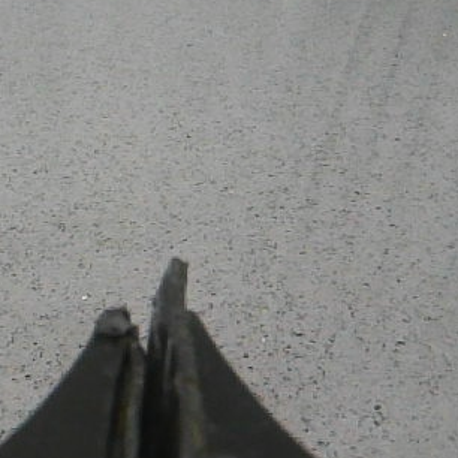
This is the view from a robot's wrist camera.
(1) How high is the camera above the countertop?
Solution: 26.0 cm
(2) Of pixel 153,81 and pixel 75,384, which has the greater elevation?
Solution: pixel 75,384
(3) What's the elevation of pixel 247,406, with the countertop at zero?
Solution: 18.7 cm
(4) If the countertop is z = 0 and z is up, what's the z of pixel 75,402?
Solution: 18.9 cm
